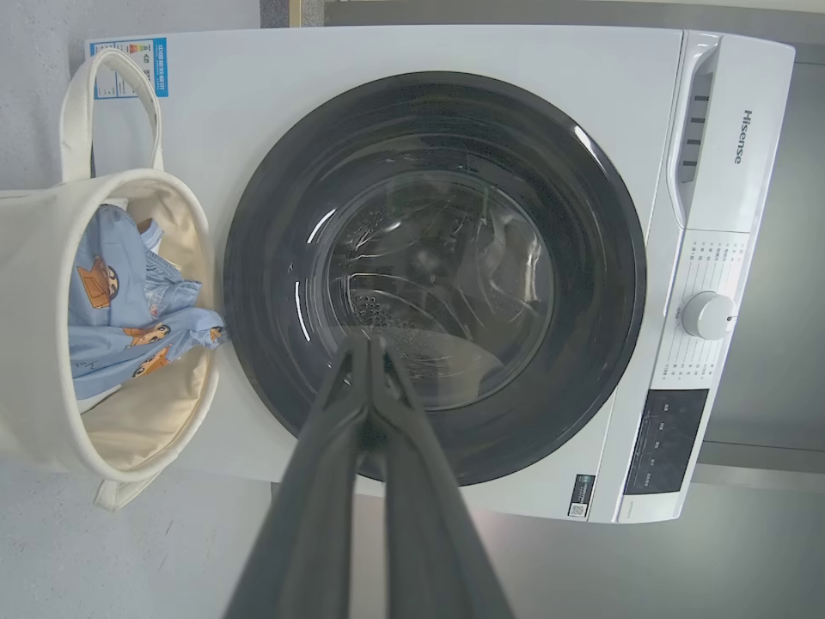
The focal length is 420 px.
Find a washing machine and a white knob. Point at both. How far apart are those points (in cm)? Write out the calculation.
Washing machine: at (479, 187), depth ≈ 49.4 cm
White knob: at (708, 310), depth ≈ 46.9 cm
Difference in the image plane ≈ 29.4 cm
Depth difference = 49.4 - 46.9 = 2.5 cm
Total distance = √(difference in the image plane² + depth difference²) = √(29.4² + 2.5²) = 29.5 cm
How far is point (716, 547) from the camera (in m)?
1.299
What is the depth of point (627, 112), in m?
0.441
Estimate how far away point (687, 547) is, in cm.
131.6
